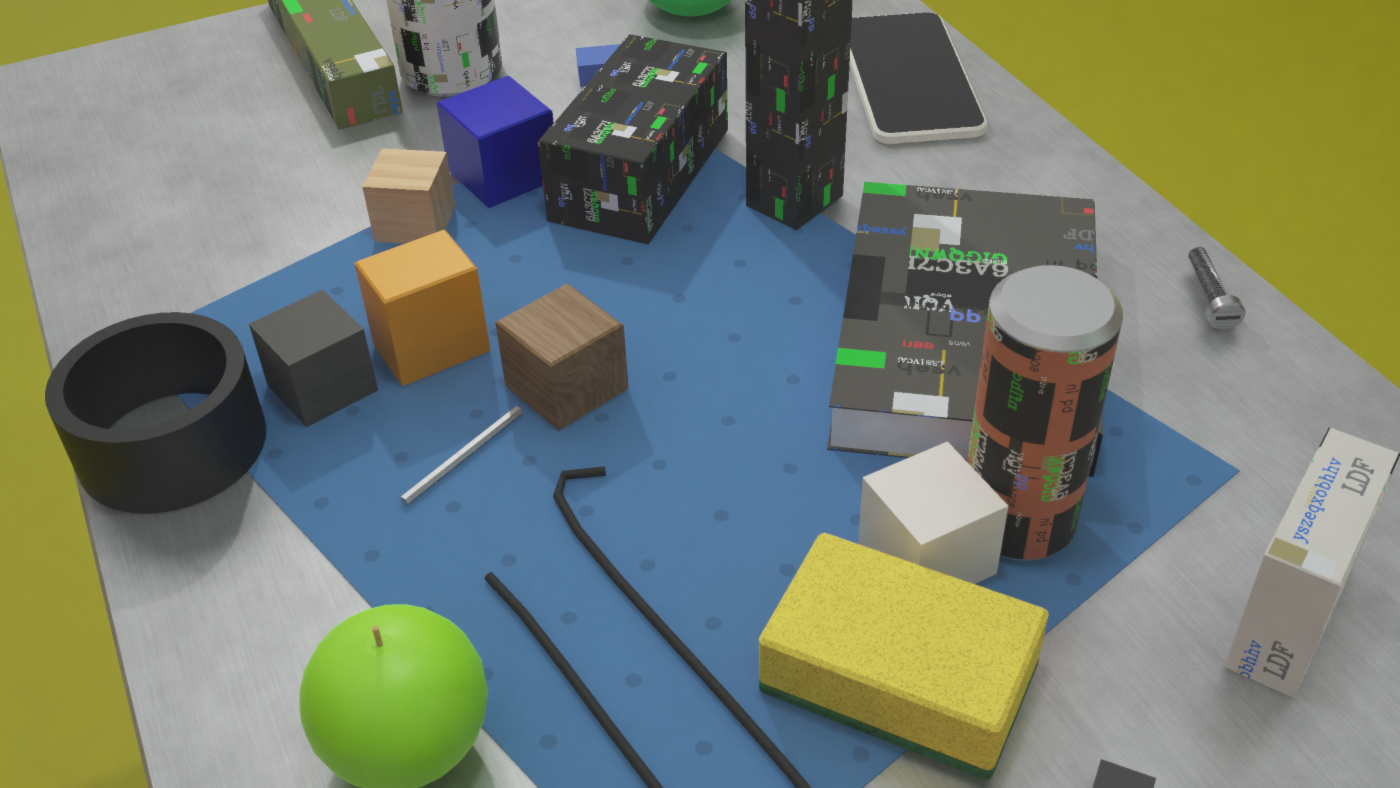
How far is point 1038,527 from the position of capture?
653 mm

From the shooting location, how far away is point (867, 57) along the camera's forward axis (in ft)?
3.23

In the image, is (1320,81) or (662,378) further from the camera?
(1320,81)

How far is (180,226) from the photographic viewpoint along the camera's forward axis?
0.88m

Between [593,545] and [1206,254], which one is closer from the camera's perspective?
[593,545]

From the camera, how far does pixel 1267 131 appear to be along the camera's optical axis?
2.05 meters

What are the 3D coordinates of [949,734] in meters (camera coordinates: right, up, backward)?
(0.098, -0.133, -0.581)

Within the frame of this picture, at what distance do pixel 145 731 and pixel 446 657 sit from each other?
0.15 m

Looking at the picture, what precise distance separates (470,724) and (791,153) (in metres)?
0.39

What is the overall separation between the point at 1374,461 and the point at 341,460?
470 millimetres

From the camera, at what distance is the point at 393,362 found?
0.77 metres

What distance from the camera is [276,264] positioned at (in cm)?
85.0

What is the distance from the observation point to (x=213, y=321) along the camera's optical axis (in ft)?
2.42

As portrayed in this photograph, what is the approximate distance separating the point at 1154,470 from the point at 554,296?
0.31 metres

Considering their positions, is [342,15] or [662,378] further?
[342,15]

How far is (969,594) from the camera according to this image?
614 mm

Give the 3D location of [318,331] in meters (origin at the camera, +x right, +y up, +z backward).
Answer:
(-0.190, 0.031, -0.739)
